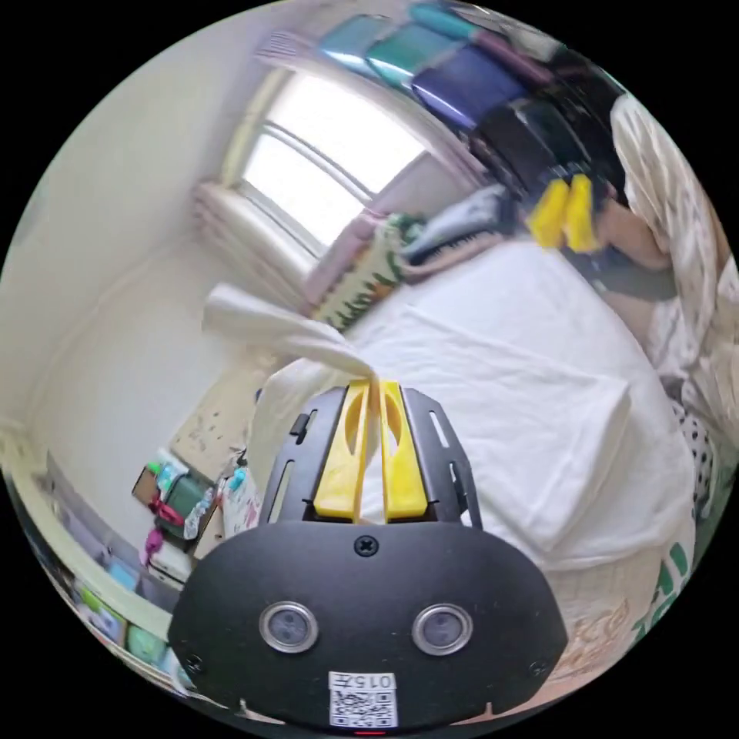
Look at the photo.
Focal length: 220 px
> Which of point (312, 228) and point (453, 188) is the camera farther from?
It would be point (312, 228).
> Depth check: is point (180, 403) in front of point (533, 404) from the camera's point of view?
no
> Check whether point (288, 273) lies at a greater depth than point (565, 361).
yes
